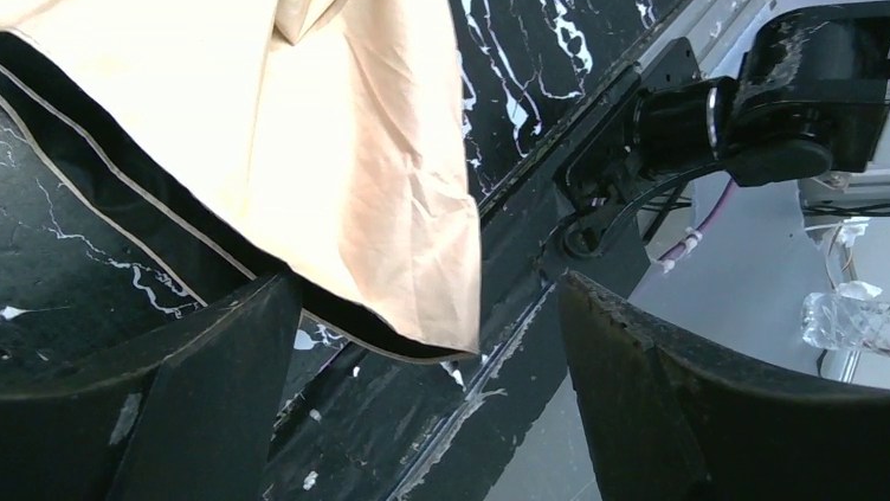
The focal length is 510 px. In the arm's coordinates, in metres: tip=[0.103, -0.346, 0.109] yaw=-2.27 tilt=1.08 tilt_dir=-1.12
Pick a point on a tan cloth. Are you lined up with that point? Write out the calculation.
Tan cloth: pixel (259, 44)
Where the gripper would land if lowered straight down: (425, 282)
Offset right in the image ≈ -0.048 m
Offset up in the image ≈ 0.060 m
Image right, in the arm's axes = (cos(yaw), sin(yaw)) = (cos(-2.27), sin(-2.27)) = (-0.644, -0.765)
Image up, in the arm's axes = (-sin(yaw), cos(yaw)) = (0.765, -0.644)
Move = offset right × image right + offset up × image up = -0.048 × (-0.644, -0.765) + 0.060 × (0.765, -0.644) = (0.077, -0.002) m
Target = tip + move = (0.103, -0.346) + (0.077, -0.002) = (0.180, -0.348) m
Length of the move = √(0.077² + (-0.002)²) = 0.077 m
Lined up (within 0.02 m)? 0.077 ≥ 0.02, so no
